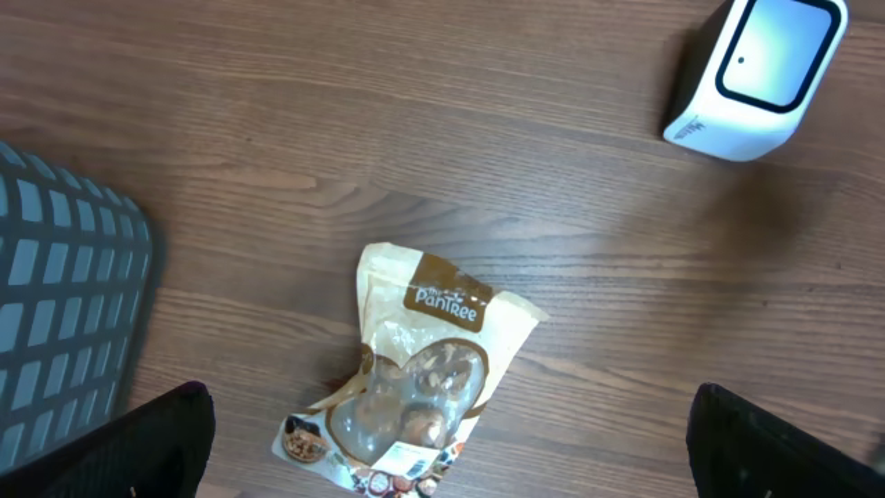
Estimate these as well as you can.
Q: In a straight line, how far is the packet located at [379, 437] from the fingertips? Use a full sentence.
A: The Euclidean distance from the gripper fingertips to the packet located at [379, 437] is 27cm.
